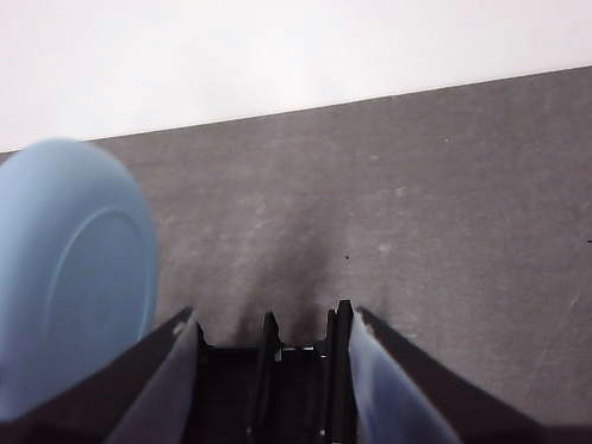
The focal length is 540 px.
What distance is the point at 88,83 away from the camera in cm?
78.9

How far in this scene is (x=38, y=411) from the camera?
0.269 feet

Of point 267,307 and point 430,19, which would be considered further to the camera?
point 430,19

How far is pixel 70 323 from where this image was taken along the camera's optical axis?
300mm

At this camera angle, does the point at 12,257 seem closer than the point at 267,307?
Yes

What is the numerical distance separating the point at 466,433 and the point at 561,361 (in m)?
0.413

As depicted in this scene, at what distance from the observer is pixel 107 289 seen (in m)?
0.333

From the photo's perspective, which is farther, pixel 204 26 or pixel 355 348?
pixel 204 26

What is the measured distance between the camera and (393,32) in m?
0.688

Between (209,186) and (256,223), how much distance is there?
10.9 cm

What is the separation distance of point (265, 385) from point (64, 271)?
0.187 metres

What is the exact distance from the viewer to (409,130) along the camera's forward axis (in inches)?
26.94

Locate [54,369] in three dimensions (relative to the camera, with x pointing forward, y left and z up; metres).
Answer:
(0.285, 0.129, -0.079)

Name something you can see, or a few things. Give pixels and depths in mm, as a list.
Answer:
- blue plate [39,273]: 276 mm
- rack [278,396]: 466 mm

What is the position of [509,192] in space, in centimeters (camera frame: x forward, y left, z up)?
(57.3, -22.3, 3.1)

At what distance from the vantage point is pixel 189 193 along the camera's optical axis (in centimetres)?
70.3

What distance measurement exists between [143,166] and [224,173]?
0.459ft

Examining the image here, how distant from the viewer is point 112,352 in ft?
1.095
